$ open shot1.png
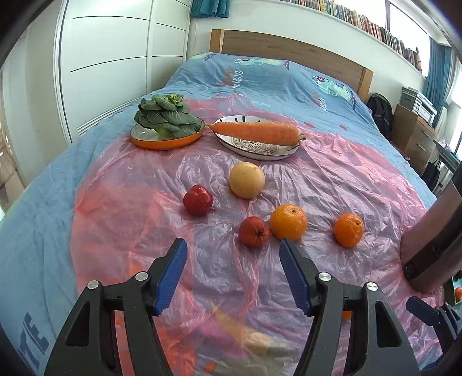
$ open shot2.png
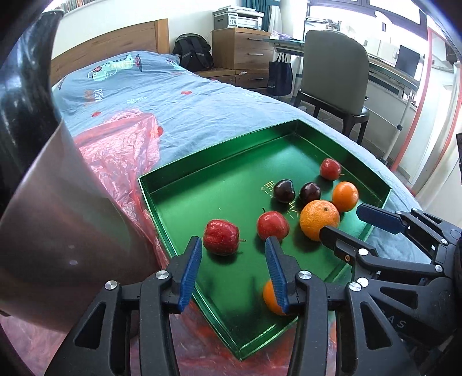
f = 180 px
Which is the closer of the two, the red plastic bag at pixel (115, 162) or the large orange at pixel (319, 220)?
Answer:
large orange
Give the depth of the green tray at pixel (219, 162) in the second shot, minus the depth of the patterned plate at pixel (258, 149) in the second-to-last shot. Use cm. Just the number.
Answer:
-6.8
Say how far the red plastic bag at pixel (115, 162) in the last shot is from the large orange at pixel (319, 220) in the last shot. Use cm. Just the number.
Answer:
29.6
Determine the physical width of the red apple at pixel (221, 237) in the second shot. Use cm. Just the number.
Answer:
3.5
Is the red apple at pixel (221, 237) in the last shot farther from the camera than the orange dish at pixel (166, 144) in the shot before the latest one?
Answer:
No.
